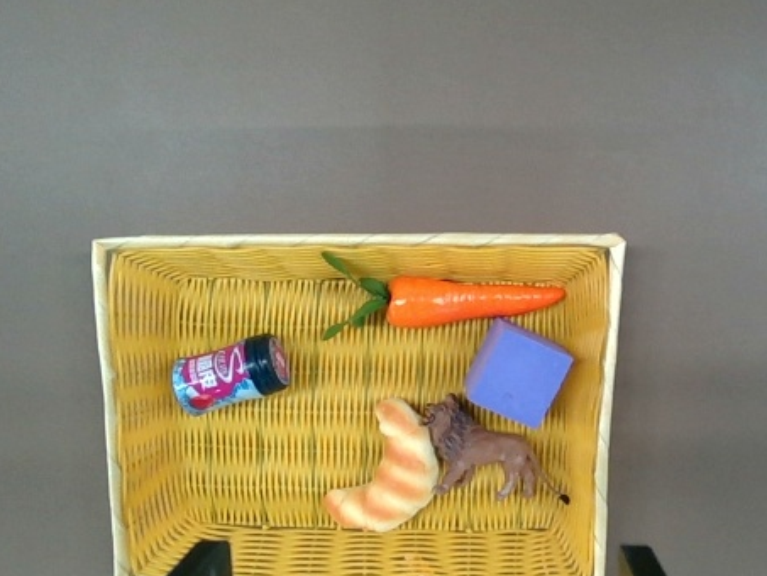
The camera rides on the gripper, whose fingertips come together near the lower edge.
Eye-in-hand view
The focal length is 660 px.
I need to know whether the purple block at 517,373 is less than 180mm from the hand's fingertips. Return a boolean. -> False
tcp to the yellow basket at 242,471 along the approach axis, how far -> ~39.0cm.
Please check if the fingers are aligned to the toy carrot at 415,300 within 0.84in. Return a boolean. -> False
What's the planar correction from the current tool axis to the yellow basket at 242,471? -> 18.5cm to the left and 11.6cm down.
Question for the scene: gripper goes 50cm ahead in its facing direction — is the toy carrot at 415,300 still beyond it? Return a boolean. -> False
